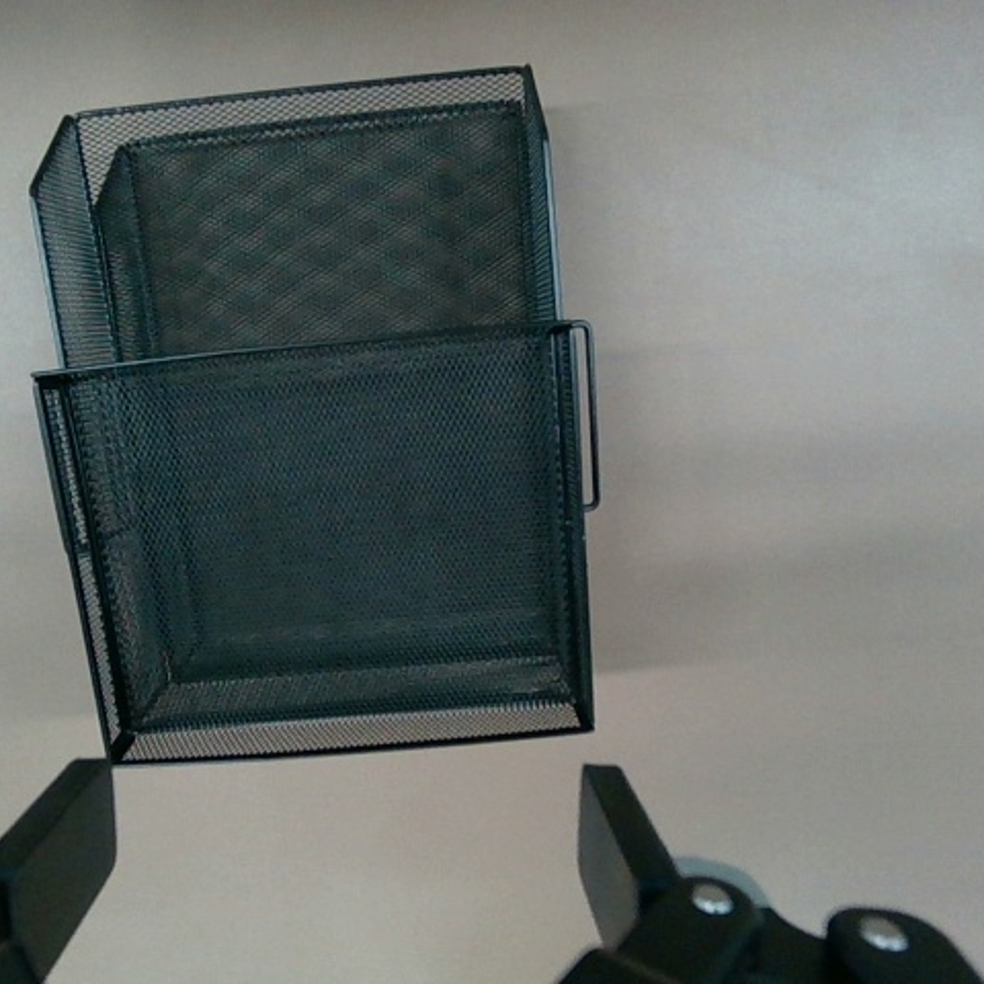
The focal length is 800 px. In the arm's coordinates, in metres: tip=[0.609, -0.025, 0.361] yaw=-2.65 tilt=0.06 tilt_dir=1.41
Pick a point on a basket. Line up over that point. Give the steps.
Basket: at (326, 534)
Where the gripper would land: (405, 497)
Error right in the picture ≈ -0.052 m
Error up in the picture ≈ -0.025 m
Picture right, in the arm's axes = (cos(yaw), sin(yaw)) = (cos(-2.65), sin(-2.65)) = (-0.882, -0.472)
Picture up, in the arm's axes = (-sin(yaw), cos(yaw)) = (0.472, -0.882)
Move = error right × picture right + error up × picture up = -0.052 × (-0.882, -0.472) + (-0.025) × (0.472, -0.882) = (0.034, 0.047) m
New position = tip + move = (0.609, -0.025) + (0.034, 0.047) = (0.643, 0.022) m
Length of the move = √(0.034² + 0.047²) = 0.058 m
Already lined up (within 0.02 m)? 0.058 ≥ 0.02, so no
